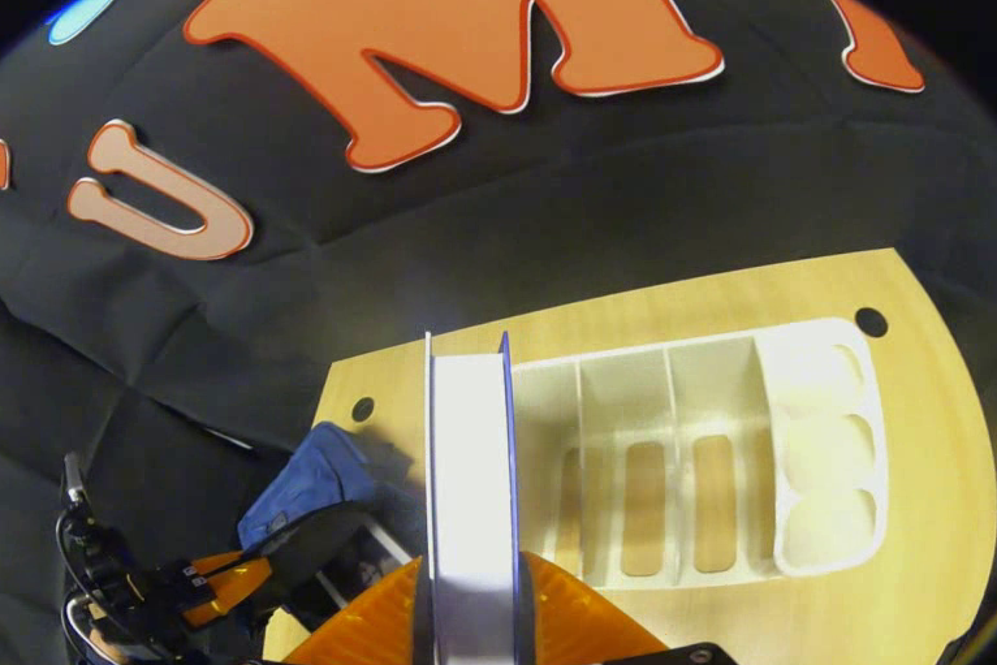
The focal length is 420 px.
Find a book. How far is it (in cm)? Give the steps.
Location: (473, 491)
Endpoints: (428, 524), (515, 522)
Span in the image = sqrt((515 - 428)^2 + (524 - 522)^2) = 87 px
Actual span ≈ 3.2 cm
Distance from the camera = focal length * actual span / span in the image = 420 * 3.2 / 87 = 15.4 cm
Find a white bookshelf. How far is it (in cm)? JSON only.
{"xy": [706, 452], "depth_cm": 41.3}
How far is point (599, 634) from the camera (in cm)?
8.3
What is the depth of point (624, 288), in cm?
57.7
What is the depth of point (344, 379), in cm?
85.4
